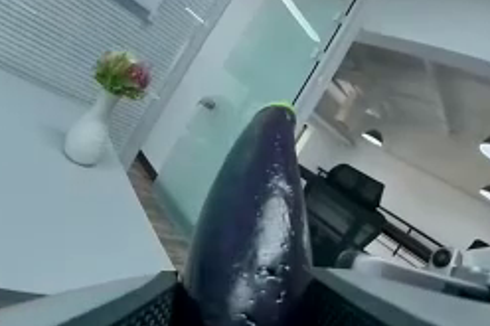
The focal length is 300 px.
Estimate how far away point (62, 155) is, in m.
0.699
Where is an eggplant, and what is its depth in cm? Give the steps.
Position in the image: (249, 247)
Edges: (186, 261), (311, 261)
Apparent size = 311 - 186 = 125 px
True size ~ 4.7 cm
Distance from the camera = focal length * true size / apparent size = 300 * 4.7 / 125 = 11.3 cm
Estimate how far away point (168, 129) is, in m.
2.804
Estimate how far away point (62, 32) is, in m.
1.079
